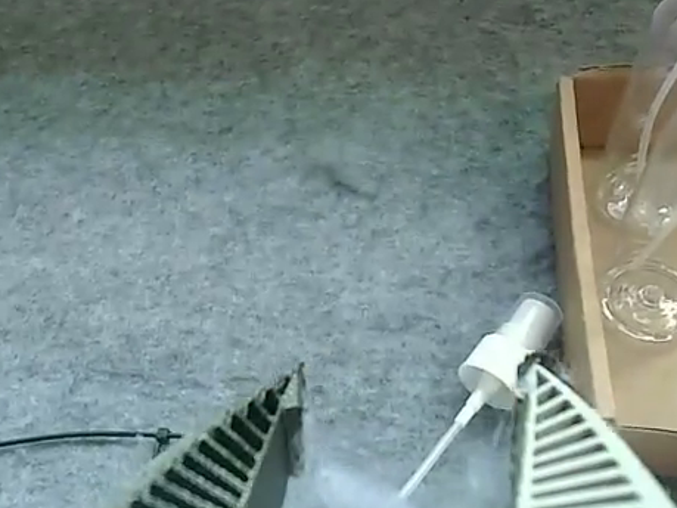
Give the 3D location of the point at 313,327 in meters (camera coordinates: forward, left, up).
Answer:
(0.268, 0.010, -0.030)

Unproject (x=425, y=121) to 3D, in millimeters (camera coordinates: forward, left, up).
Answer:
(329, -42, 64)

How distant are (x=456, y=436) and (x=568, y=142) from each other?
4.68 inches

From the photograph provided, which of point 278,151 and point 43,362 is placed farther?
point 278,151

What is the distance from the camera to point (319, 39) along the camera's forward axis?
0.375 metres

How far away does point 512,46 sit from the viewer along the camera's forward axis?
354 mm

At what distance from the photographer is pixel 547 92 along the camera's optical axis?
33.2 centimetres

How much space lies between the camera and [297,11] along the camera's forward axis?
0.391 meters

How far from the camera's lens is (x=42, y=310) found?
287 millimetres

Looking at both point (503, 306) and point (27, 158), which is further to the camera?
point (27, 158)

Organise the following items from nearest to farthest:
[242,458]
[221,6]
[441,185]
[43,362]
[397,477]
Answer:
[242,458]
[397,477]
[43,362]
[441,185]
[221,6]

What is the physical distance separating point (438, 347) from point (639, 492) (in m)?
0.168

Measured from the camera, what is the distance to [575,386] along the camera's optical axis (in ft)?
0.731

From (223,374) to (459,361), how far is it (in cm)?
9.2

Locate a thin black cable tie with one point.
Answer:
(74, 436)

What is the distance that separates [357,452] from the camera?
236 mm

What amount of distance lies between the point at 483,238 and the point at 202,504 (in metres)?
0.213

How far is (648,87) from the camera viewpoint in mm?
234
